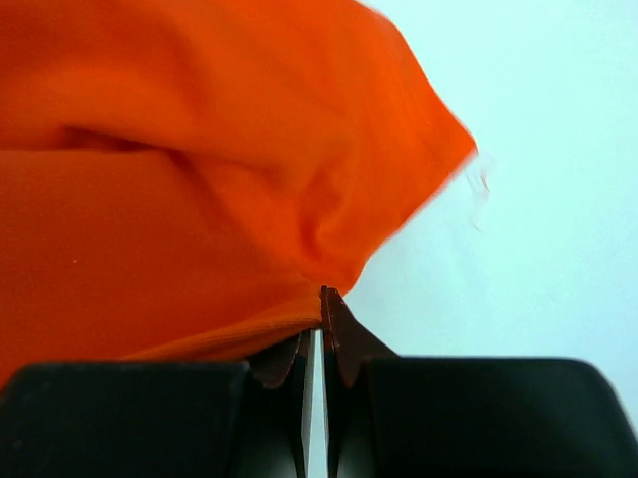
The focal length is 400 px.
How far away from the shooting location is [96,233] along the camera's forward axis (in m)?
0.144

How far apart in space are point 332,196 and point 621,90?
0.210 metres

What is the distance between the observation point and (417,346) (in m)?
0.221

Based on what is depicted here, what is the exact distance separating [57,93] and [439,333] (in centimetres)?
20.8

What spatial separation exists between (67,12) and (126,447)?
147mm

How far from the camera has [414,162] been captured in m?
0.192

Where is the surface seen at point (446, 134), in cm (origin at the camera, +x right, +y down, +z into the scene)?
(6.2, -5.1, 19.5)

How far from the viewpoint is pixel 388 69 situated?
17.6 centimetres

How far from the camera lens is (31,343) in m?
0.139

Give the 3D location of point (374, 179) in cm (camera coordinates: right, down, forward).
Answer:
(2.5, -2.7, 18.4)

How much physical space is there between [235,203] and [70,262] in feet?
0.208

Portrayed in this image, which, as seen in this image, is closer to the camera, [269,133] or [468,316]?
[269,133]

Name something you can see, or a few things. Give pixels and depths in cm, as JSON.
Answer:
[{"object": "shirt", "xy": [176, 168], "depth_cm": 15.4}]

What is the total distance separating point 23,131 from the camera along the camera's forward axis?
0.133 meters

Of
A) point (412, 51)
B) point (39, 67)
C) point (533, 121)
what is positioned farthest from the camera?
point (533, 121)

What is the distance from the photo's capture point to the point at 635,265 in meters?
0.311

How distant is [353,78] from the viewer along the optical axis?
0.560 feet
